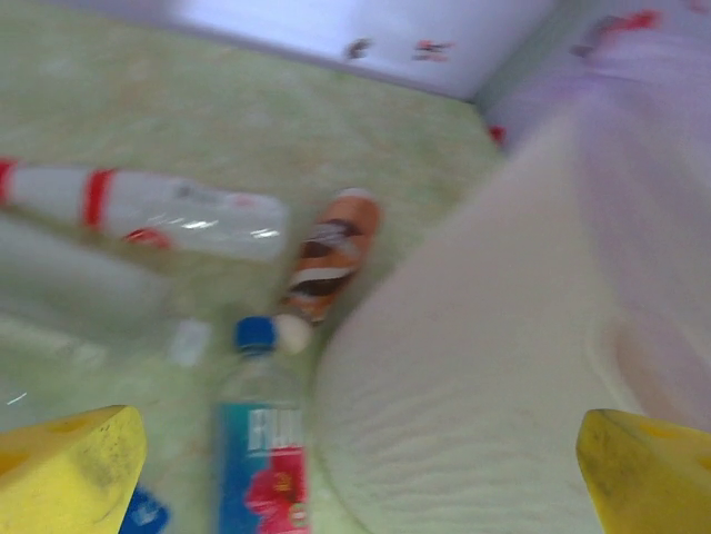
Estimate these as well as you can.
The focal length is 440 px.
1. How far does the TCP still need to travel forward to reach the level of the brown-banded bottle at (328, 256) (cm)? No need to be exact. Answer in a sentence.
The forward distance from the fingertips along the approach axis to the brown-banded bottle at (328, 256) is 26 cm.
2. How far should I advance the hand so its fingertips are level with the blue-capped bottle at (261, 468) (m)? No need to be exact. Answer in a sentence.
Along the tool axis, the blue-capped bottle at (261, 468) sits beyond the tool tip by 0.10 m.
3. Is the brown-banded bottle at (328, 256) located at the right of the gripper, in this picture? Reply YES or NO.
NO
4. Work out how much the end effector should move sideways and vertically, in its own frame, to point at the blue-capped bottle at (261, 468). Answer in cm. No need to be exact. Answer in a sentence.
The in-plane displacement from the gripper axis to the blue-capped bottle at (261, 468) amounts to 6 cm left and 16 cm down.
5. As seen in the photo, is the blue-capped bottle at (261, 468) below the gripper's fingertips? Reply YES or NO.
YES.
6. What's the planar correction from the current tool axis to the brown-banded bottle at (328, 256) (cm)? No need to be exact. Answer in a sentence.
Aligning the claw with the brown-banded bottle at (328, 256) in the end effector's frame takes 3 cm left and 10 cm down.
